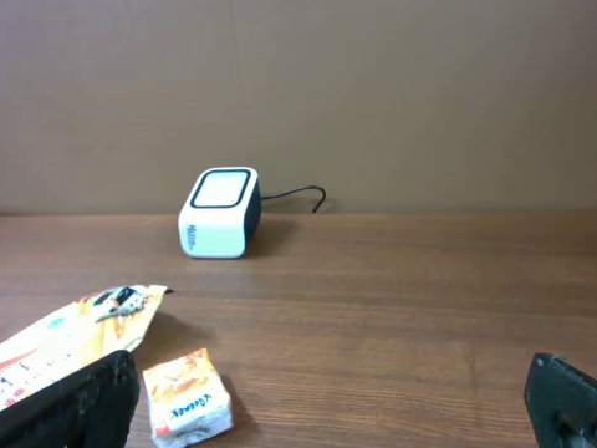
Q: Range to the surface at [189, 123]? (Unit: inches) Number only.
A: 25.2
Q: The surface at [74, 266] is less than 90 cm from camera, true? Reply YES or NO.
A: YES
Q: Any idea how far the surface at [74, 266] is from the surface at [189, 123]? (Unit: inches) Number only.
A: 10.3
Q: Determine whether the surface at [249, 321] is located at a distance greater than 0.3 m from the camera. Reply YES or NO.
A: YES
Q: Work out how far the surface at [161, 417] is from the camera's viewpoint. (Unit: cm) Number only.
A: 27.8
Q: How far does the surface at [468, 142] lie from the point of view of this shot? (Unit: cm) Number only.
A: 55.6
